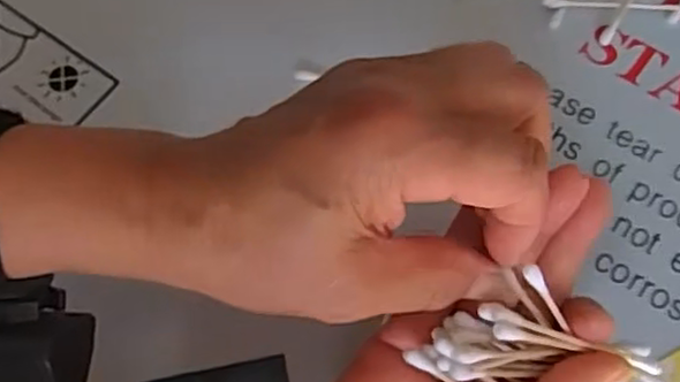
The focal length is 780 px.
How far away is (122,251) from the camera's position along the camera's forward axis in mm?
230

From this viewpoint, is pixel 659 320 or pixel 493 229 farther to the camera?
pixel 659 320

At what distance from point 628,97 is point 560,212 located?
125 mm

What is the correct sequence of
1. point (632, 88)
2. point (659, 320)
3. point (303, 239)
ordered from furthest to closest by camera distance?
point (632, 88) > point (659, 320) > point (303, 239)

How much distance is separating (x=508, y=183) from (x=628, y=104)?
0.541 feet

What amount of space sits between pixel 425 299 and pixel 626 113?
0.169 meters

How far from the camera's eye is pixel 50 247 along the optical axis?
0.762 ft

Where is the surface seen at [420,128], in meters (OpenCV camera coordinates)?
(0.021, -0.017, 0.204)

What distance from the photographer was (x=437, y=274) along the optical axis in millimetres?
232

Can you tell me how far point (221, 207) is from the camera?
0.716 ft

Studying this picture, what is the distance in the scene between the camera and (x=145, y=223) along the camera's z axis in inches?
8.90

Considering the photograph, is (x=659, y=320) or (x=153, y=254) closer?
(x=153, y=254)

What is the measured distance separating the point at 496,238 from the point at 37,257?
13.6 centimetres

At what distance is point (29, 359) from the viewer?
253 millimetres

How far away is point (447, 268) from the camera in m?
0.232

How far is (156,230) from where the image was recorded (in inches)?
8.85

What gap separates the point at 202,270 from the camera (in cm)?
22.7

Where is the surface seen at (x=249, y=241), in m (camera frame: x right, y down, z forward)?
(-0.025, 0.014, 0.217)

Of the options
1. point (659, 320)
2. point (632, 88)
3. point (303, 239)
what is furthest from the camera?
point (632, 88)

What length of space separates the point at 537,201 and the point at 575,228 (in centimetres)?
4.5

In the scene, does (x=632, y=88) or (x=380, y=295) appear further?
(x=632, y=88)

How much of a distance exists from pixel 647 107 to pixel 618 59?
0.027 m

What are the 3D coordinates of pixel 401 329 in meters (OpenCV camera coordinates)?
(0.021, 0.047, 0.262)
